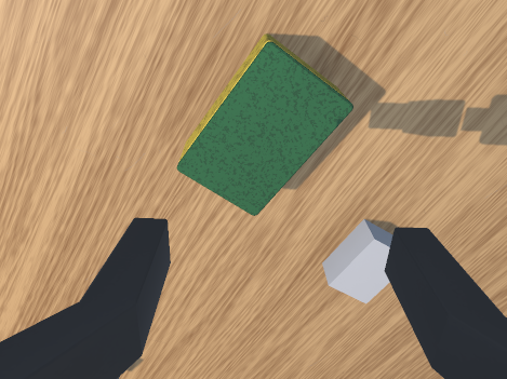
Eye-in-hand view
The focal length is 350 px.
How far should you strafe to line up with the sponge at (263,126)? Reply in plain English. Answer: 0.2 cm to the left to line up with the sponge at (263,126).
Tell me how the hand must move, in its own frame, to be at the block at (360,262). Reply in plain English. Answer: Move 6.9 cm to the right, 10.6 cm down and 11.4 cm forward.
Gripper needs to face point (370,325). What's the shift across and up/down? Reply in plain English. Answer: 9.7 cm to the right and 19.9 cm down, roughly.
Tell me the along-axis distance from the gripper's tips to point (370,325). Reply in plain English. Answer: That'd be 14.0 cm.
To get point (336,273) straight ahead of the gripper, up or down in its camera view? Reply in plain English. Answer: Camera frame says down.
